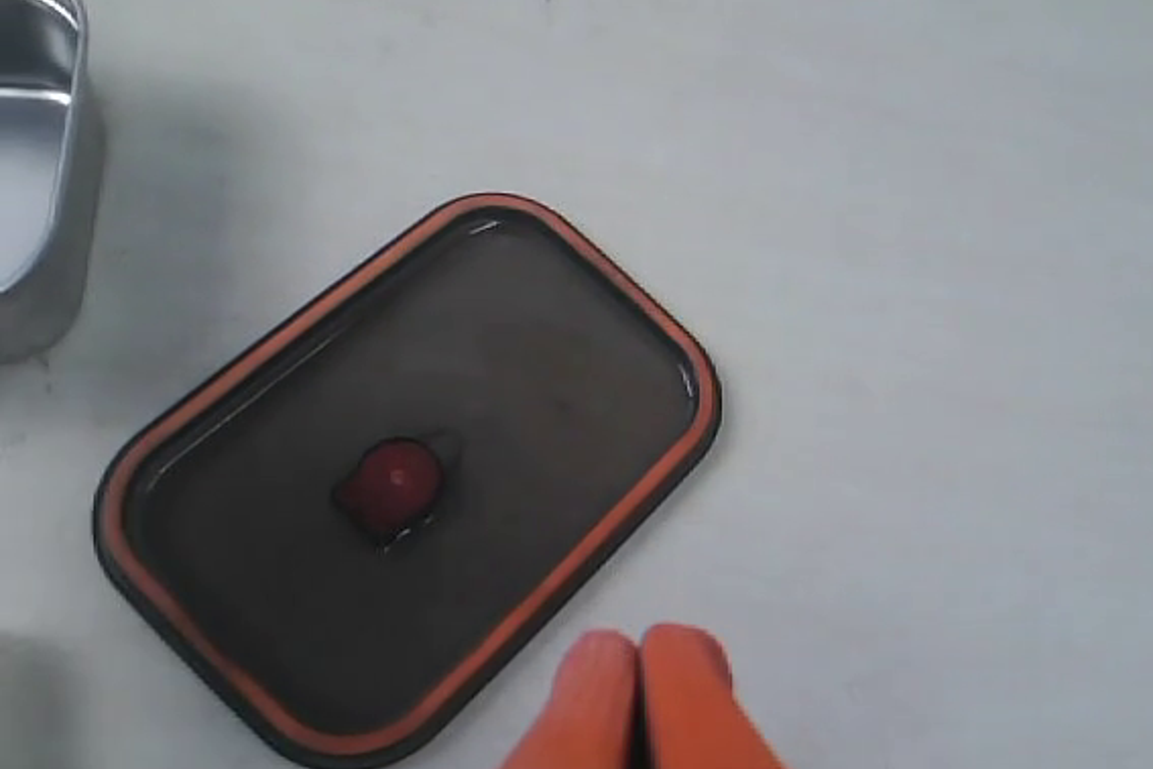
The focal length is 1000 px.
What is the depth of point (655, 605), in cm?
37.9
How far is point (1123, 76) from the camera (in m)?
0.522
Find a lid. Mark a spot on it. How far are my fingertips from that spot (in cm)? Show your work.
Where the fingertips would meet: at (642, 703), depth: about 12.0 cm
Lid: at (358, 517), depth: about 36.3 cm
Forward = object depth - fingertip depth = 36.3 - 12.0 = 24.3 cm
Right of the fingertips: about -10.3 cm
Down from the fingertips: about -0.3 cm
Total distance = sqrt(forward^2 + right^2 + down^2) = sqrt(24.3^2 + (-10.3)^2 + (-0.3)^2) = 26.4 cm
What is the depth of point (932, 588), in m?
0.405
